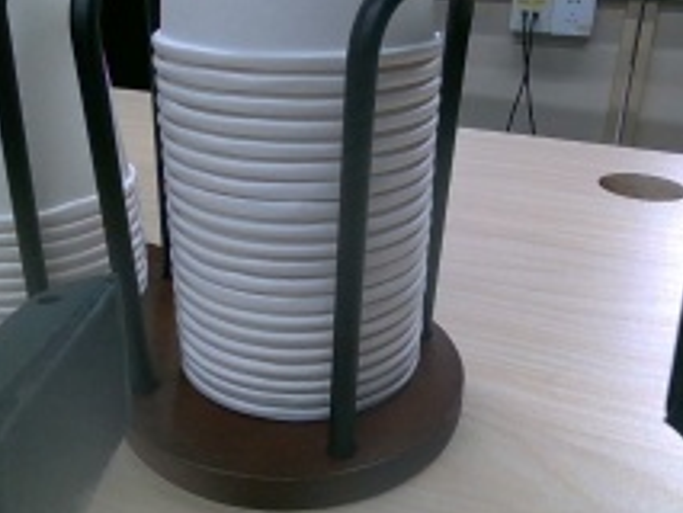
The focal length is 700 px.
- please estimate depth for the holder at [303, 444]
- Around 0.183 m.
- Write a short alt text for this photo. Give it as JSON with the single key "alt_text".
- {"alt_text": "A stack of white cups in a holder with dark rods and a round brown base, on a light wood-grain table"}
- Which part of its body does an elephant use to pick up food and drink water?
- An elephant uses its trunk to pick up food and to draw up water.
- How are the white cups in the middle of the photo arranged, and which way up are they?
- They are nested in a tall stack, upside down with their rims facing the base.
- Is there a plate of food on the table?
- No, there isn't.
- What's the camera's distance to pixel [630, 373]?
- It's roughly 0.235 m from the lens.
